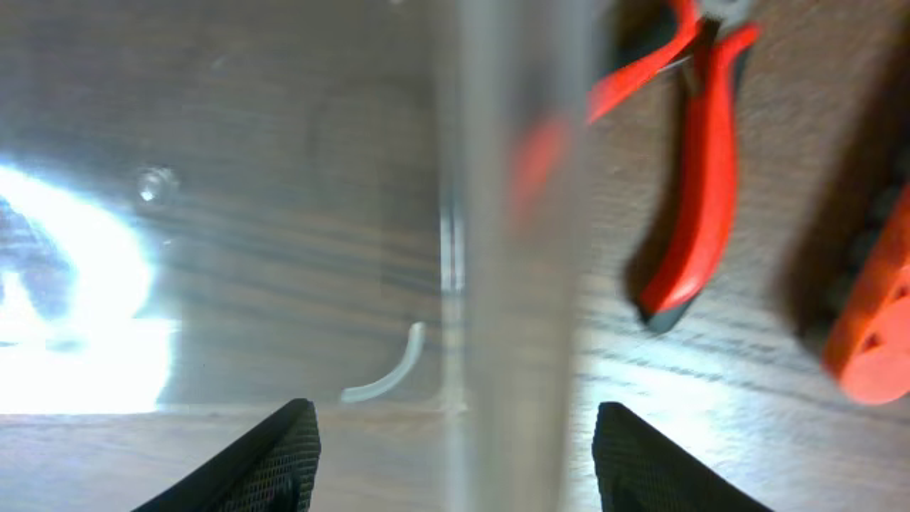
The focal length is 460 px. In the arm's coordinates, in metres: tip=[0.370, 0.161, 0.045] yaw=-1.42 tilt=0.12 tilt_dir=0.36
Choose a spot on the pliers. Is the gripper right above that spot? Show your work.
Pliers: pixel (703, 29)
Spot straight below the gripper: (455, 310)
Error right in the picture ≈ 0.060 m
Error up in the picture ≈ 0.081 m
Picture right, in the arm's axes = (cos(yaw), sin(yaw)) = (cos(-1.42), sin(-1.42)) = (0.150, -0.989)
Picture up, in the arm's axes = (-sin(yaw), cos(yaw)) = (0.989, 0.150)
Move = error right * picture right + error up * picture up = 0.060 * (0.150, -0.989) + 0.081 * (0.989, 0.150) = (0.089, -0.047) m
Goal = tip + move = (0.370, 0.161) + (0.089, -0.047) = (0.459, 0.114) m
Distance to move = sqrt(0.089^2 + (-0.047)^2) = 0.101 m
Lined up (within 0.02 m)? 0.101 >= 0.02, so no
